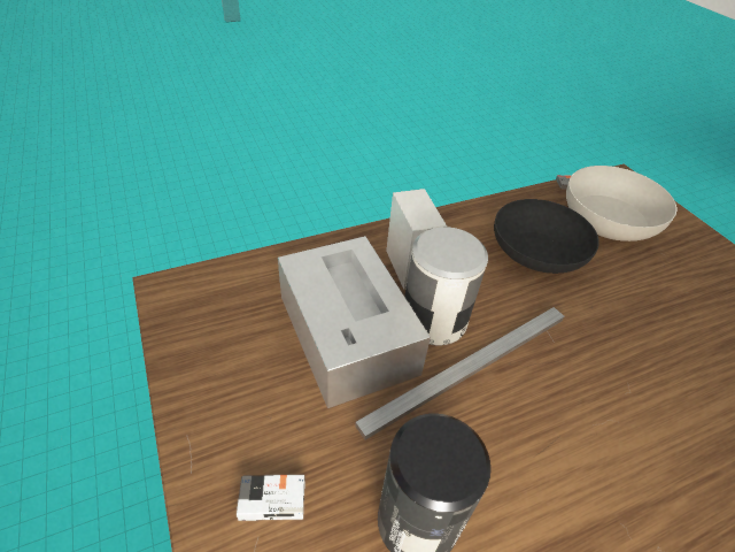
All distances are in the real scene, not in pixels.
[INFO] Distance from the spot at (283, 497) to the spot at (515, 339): 11.3 inches
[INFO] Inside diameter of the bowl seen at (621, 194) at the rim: 5.4 inches
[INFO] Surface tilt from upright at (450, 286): 0°
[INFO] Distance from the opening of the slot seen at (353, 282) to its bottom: 0.8 inches
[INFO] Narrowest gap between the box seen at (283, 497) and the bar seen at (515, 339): 2.5 inches
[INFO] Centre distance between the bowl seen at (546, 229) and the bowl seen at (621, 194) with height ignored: 5.5 inches
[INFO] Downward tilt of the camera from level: 45°
